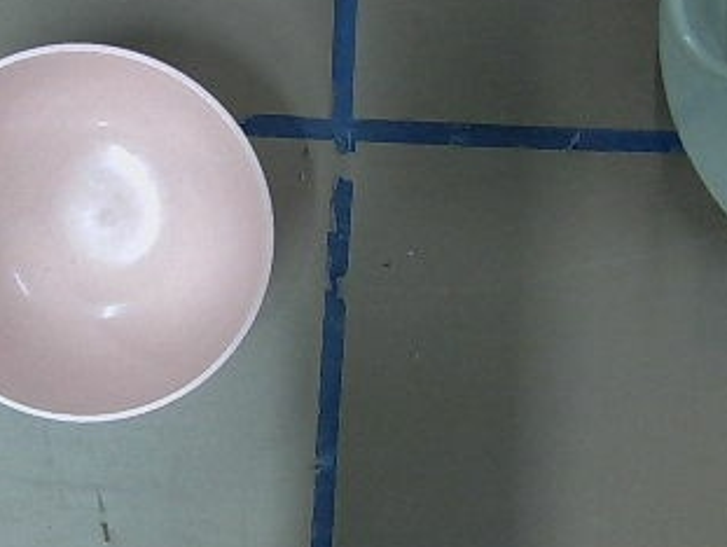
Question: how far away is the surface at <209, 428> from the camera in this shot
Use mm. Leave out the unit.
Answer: 501

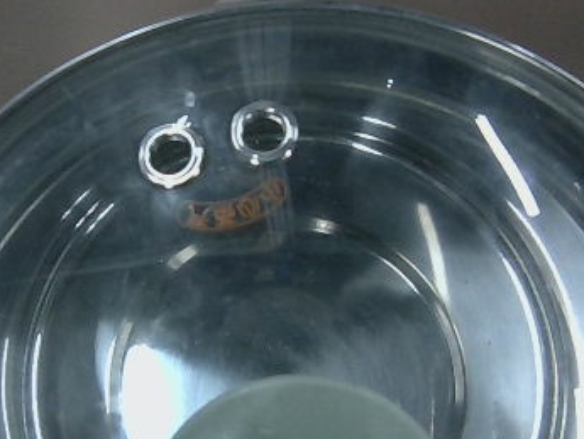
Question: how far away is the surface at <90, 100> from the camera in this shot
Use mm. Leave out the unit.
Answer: 203

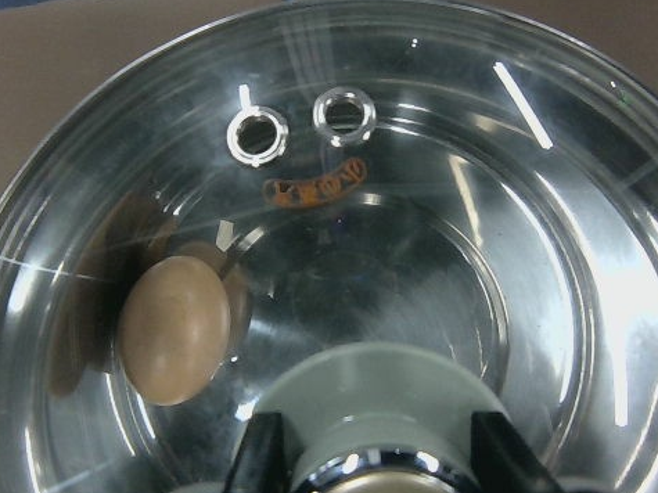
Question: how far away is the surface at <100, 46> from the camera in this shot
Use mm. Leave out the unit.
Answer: 301

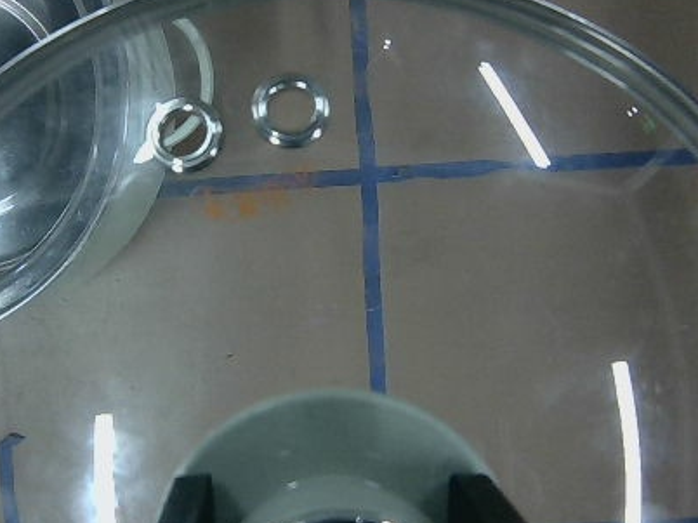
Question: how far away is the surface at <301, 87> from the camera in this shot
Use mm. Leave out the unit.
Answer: 485

